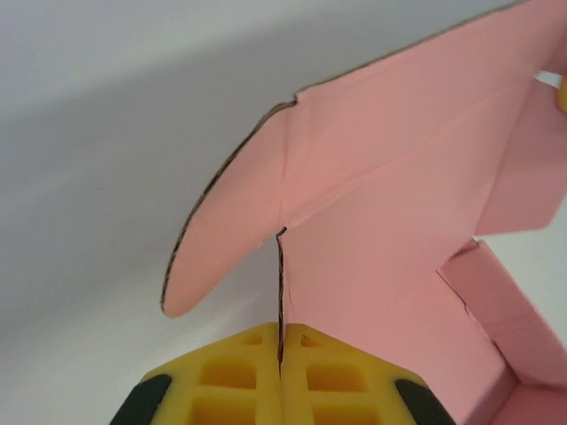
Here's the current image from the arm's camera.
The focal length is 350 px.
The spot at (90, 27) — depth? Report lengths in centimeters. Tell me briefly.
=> The depth of the spot at (90, 27) is 26.0 centimeters.
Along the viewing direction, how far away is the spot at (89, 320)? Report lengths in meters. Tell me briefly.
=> The camera is separated from the spot at (89, 320) by 0.199 meters.
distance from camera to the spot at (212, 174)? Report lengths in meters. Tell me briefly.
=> The camera sees the spot at (212, 174) at a depth of 0.241 meters.
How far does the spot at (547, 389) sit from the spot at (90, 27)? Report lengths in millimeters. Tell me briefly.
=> distance from the spot at (90, 27) to the spot at (547, 389) is roughly 403 millimeters
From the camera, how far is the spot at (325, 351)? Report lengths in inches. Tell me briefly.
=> Relative to the camera, the spot at (325, 351) sits at a depth of 2.9 inches.
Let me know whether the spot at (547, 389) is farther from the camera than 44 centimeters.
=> No
